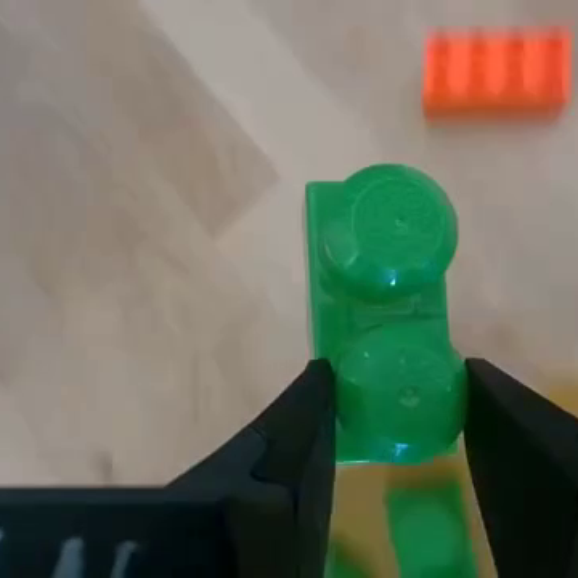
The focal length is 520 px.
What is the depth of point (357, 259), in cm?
9.7
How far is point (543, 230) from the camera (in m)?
0.226
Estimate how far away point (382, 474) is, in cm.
22.3
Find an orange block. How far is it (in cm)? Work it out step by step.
Pixel: (498, 71)
Endpoints: (424, 72), (568, 70)
Size in the image = sqrt((568 - 424)^2 + (72 - 70)^2) = 144 px
Actual size: about 6.0 cm
Depth = focal length * actual size / size in the image = 520 * 6.0 / 144 = 21.7 cm
